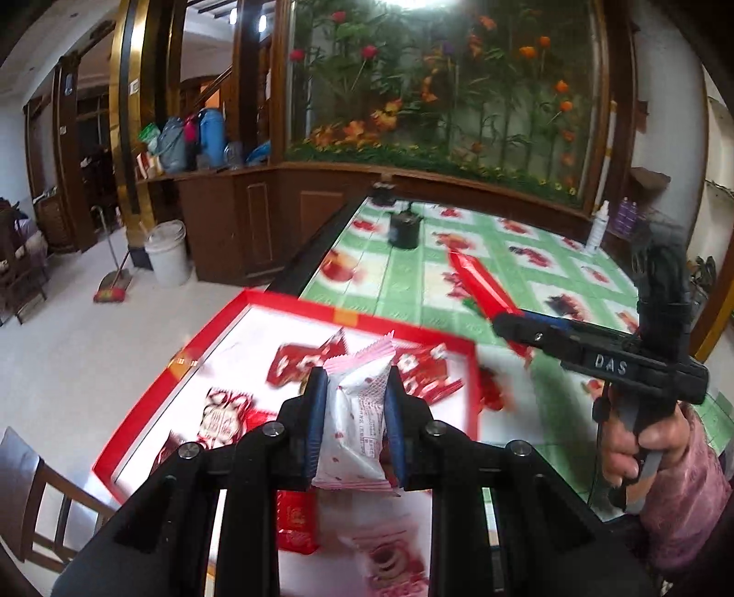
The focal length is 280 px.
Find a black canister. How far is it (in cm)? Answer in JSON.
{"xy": [404, 229], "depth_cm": 48.1}
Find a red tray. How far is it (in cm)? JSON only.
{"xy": [293, 306], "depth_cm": 30.0}
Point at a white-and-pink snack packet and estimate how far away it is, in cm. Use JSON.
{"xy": [357, 422], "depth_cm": 10.0}
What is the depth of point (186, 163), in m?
1.27
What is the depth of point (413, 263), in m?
0.46
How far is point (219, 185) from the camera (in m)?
1.28
